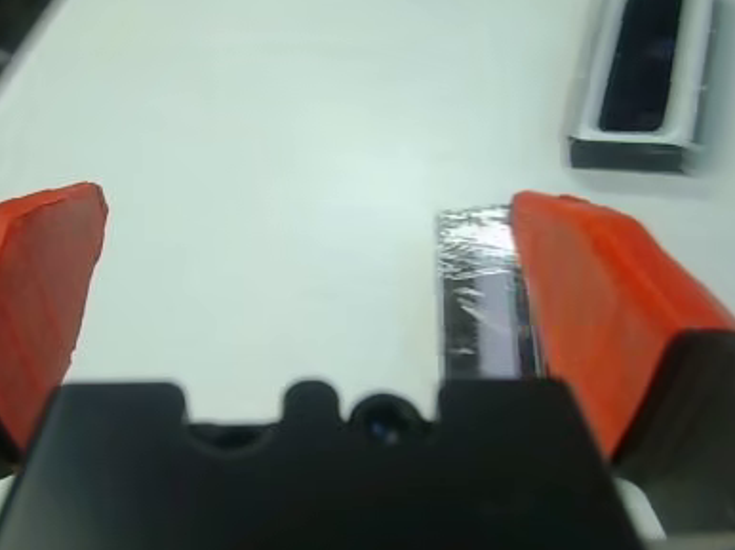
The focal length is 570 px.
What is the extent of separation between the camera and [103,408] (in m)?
0.054

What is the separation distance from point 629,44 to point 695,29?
2.7 centimetres

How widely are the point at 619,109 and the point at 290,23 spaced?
0.847 feet

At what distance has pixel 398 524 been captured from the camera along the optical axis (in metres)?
0.048

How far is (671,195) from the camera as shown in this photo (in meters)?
0.267

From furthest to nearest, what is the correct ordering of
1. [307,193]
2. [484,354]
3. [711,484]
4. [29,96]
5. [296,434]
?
[29,96] > [307,193] > [484,354] > [711,484] > [296,434]

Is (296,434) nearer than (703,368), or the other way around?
(296,434)

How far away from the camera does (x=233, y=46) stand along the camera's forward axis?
439 mm

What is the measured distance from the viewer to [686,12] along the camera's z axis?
0.901 ft

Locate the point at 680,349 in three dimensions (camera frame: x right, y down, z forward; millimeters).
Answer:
(39, 9, 77)

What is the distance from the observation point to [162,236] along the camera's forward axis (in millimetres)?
378

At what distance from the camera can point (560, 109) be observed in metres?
0.307

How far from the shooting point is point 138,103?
455 mm

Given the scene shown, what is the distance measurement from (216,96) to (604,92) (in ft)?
0.892

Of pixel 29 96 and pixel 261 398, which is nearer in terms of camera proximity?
pixel 261 398

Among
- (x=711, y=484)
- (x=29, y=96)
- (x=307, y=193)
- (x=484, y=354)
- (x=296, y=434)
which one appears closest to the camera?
(x=296, y=434)

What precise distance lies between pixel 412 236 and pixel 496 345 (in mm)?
74

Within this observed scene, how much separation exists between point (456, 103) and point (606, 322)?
0.266m

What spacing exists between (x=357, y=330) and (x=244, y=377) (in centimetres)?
6.8

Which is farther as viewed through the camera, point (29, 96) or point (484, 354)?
point (29, 96)

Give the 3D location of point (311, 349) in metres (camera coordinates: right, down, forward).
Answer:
(-0.030, 0.039, 0.301)

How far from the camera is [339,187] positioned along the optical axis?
1.113 ft

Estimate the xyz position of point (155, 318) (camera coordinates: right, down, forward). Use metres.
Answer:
(-0.133, 0.028, 0.350)
